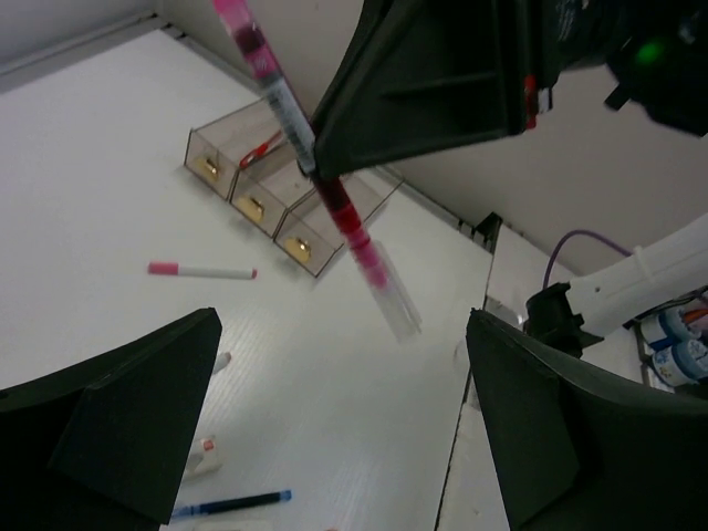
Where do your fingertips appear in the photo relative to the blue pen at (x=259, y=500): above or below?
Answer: above
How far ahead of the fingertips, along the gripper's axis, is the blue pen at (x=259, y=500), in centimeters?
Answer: 1.1 centimeters
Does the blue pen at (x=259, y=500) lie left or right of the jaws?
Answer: left
